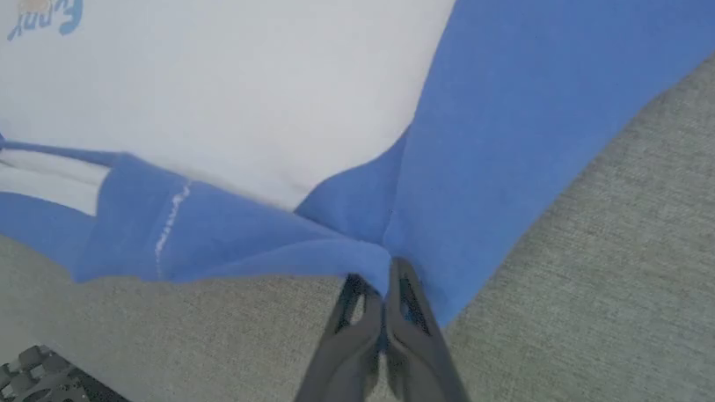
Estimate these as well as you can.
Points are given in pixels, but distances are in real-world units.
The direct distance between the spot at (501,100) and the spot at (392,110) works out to 36 mm.
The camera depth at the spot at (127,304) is 196 mm.
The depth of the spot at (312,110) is 160 mm.
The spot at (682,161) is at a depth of 118 mm.
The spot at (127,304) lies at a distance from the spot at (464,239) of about 157 mm.
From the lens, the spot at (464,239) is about 129 mm away.
